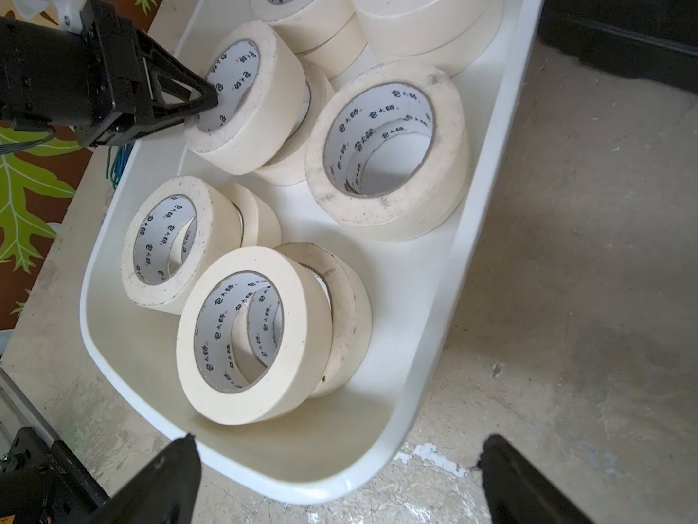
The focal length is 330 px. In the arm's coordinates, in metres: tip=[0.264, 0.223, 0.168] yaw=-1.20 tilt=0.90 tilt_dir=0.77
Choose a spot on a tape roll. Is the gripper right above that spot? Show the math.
Tape roll: pixel (237, 134)
Spot straight below the gripper: (400, 433)
Error right in the image ≈ -0.121 m
Error up in the image ≈ 0.200 m
Image right, in the arm's axes = (cos(yaw), sin(yaw)) = (cos(-1.20), sin(-1.20)) = (0.362, -0.932)
Image up, in the arm's axes = (-sin(yaw), cos(yaw)) = (0.932, 0.362)
Move = error right × image right + error up × image up = -0.121 × (0.362, -0.932) + 0.200 × (0.932, 0.362) = (0.143, 0.185) m
New position = tip + move = (0.264, 0.223) + (0.143, 0.185) = (0.407, 0.408) m
Length of the move = √(0.143² + 0.185²) = 0.234 m
Lined up (within 0.02 m)? 0.234 ≥ 0.02, so no
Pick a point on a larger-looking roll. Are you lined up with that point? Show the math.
Larger-looking roll: pixel (305, 6)
Spot straight below the gripper: (400, 433)
Error right in the image ≈ -0.067 m
Error up in the image ≈ 0.319 m
Image right, in the arm's axes = (cos(yaw), sin(yaw)) = (cos(-1.20), sin(-1.20)) = (0.362, -0.932)
Image up, in the arm's axes = (-sin(yaw), cos(yaw)) = (0.932, 0.362)
Move = error right × image right + error up × image up = -0.067 × (0.362, -0.932) + 0.319 × (0.932, 0.362) = (0.273, 0.178) m
New position = tip + move = (0.264, 0.223) + (0.273, 0.178) = (0.537, 0.401) m
Length of the move = √(0.273² + 0.178²) = 0.326 m
Lined up (within 0.02 m)? 0.326 ≥ 0.02, so no
